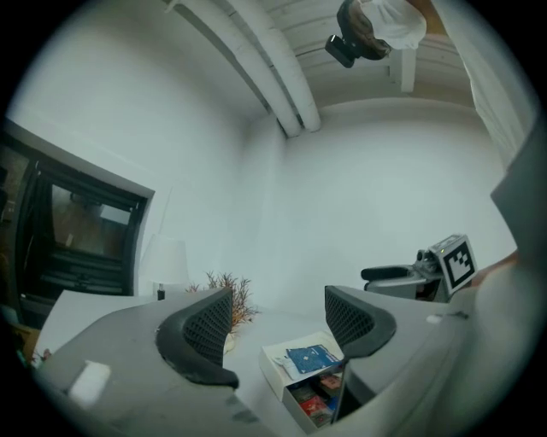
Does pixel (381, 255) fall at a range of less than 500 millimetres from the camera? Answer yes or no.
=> no
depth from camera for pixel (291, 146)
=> 47.9 inches
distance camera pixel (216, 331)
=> 3.0 inches
